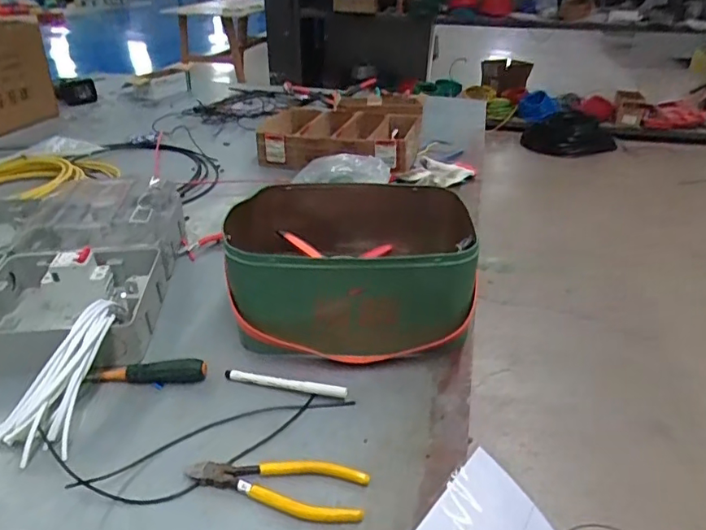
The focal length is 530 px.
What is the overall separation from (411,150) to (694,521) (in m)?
1.027

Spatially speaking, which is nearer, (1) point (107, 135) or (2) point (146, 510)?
(2) point (146, 510)

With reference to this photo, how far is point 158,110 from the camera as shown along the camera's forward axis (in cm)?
153.5

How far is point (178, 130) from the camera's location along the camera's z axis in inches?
50.04

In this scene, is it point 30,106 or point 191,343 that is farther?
point 30,106

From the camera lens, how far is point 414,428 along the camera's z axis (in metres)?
0.541

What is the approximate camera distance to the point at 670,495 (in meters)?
1.224

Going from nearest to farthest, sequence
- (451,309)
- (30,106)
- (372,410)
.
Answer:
(372,410) → (451,309) → (30,106)

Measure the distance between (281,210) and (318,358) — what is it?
9.78 inches

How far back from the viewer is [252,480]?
0.470 meters

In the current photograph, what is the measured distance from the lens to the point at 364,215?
77.3 cm

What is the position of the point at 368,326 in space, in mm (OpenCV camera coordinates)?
(18, 72, 615)

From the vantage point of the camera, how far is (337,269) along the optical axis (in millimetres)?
564

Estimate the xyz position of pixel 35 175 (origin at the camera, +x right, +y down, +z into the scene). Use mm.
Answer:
(-626, -175, 1034)

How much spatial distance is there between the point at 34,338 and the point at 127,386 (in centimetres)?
11.2

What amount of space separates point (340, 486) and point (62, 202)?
57.4 cm

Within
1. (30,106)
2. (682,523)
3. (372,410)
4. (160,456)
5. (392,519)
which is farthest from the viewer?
(30,106)

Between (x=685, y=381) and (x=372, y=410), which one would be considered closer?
(x=372, y=410)

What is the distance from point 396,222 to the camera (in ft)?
2.539

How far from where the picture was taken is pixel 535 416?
4.593ft

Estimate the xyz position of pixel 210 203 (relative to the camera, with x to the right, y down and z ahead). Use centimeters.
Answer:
(-28.2, -12.1, 103.9)

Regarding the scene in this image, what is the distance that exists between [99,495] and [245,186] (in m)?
0.693

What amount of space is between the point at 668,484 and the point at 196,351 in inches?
47.60
